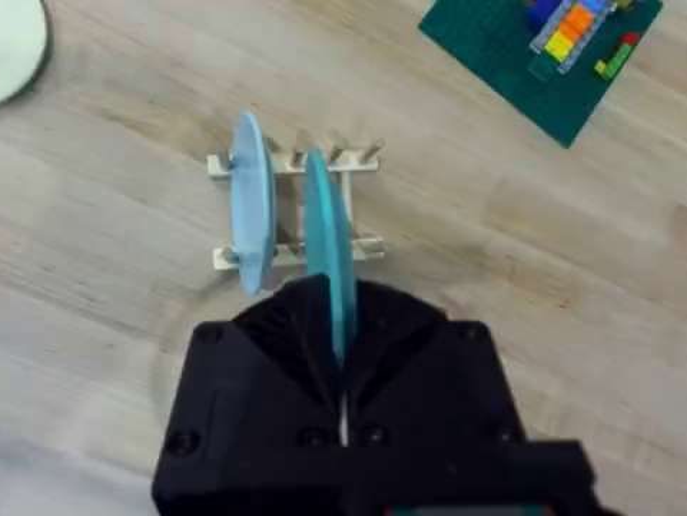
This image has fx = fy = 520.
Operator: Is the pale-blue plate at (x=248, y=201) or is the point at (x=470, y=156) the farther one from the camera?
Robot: The point at (x=470, y=156), I'd say.
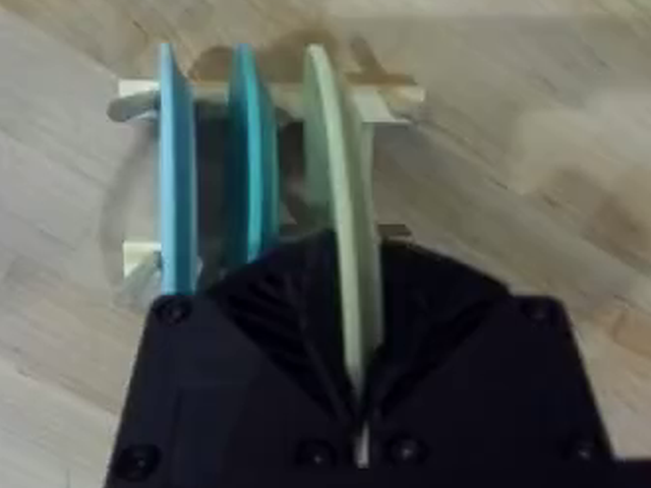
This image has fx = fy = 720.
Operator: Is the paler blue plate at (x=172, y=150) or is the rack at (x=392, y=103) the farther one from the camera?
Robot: The rack, I'd say.
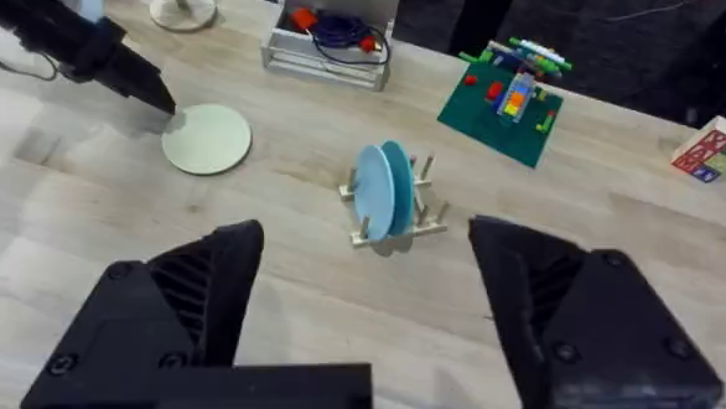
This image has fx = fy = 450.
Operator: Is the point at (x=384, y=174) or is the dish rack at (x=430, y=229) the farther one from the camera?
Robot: The dish rack at (x=430, y=229), I'd say.
